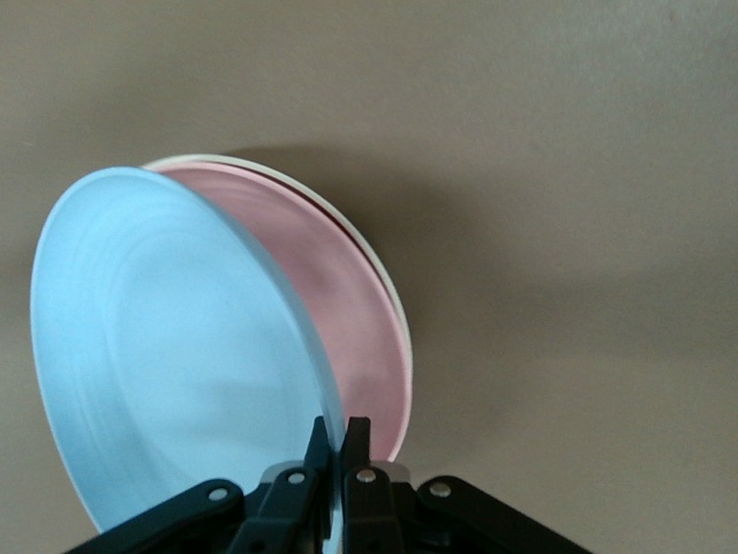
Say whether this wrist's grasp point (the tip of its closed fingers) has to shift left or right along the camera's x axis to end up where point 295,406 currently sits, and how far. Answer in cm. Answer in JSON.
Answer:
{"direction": "left", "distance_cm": 2.1}

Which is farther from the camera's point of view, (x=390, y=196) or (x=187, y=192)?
(x=390, y=196)

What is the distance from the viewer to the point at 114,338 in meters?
0.218

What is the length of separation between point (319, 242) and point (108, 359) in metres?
0.122

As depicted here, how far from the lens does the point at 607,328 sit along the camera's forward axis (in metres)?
0.201

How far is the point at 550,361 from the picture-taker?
0.697 feet

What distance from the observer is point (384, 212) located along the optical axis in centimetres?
21.2

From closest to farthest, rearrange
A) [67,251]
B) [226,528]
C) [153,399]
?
[226,528], [67,251], [153,399]

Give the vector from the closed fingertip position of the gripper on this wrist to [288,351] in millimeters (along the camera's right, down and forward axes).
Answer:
(-23, -30, 19)

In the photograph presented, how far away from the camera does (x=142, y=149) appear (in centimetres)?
23.5

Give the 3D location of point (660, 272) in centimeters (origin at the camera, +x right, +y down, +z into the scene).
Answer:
(12.3, -0.2, 18.8)

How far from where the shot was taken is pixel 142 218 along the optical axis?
181 mm

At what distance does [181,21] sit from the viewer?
210 millimetres

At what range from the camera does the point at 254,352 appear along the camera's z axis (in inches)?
7.53

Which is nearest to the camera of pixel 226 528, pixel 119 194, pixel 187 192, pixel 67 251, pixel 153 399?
pixel 226 528

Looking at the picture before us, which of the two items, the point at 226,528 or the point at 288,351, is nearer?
the point at 226,528

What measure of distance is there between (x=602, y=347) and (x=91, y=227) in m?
0.232

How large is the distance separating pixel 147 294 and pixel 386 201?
118 mm

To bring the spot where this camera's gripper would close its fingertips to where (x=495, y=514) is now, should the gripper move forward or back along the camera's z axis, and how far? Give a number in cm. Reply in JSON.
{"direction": "back", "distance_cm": 6.5}

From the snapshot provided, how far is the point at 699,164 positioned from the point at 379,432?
0.177 m

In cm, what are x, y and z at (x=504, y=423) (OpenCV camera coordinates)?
(6.7, 7.3, 22.6)

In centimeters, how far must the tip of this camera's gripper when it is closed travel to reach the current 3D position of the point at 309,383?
2.9

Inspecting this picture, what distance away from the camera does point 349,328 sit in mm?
217

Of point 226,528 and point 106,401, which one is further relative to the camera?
point 106,401

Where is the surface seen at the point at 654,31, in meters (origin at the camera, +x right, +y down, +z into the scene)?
(0.105, -0.092, 0.164)

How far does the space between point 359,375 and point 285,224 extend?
0.081 metres

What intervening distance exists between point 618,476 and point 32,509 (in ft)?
1.341
